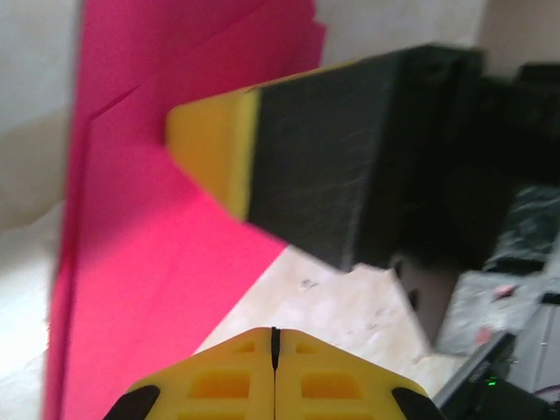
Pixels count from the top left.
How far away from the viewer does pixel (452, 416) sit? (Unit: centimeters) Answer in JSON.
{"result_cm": 37.7}
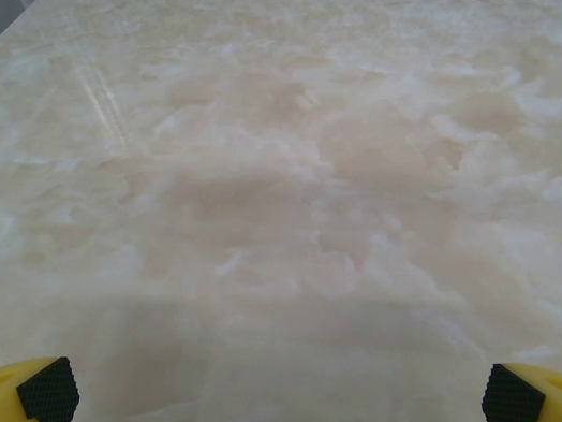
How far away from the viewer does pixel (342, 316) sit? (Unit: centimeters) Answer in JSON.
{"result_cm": 16.1}
